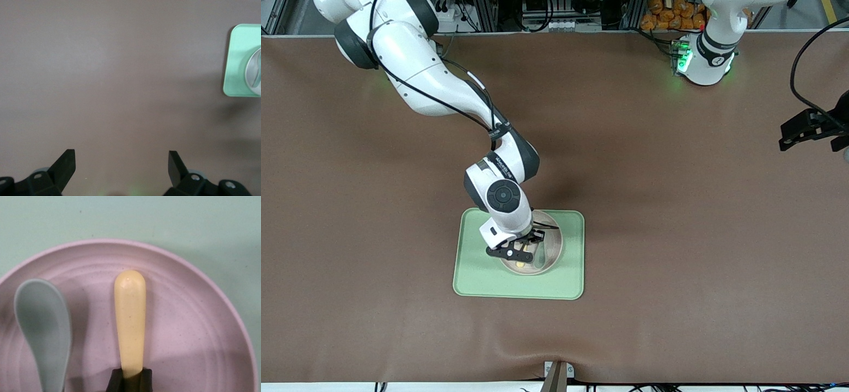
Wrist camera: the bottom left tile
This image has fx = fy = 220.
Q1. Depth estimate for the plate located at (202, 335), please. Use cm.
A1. 15.6 centimetres

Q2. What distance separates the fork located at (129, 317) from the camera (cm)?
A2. 14.3 centimetres

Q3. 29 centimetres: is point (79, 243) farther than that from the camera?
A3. Nope

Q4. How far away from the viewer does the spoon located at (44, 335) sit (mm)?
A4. 150 millimetres

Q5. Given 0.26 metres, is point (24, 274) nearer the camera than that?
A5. Yep

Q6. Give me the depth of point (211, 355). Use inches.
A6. 6.1 inches

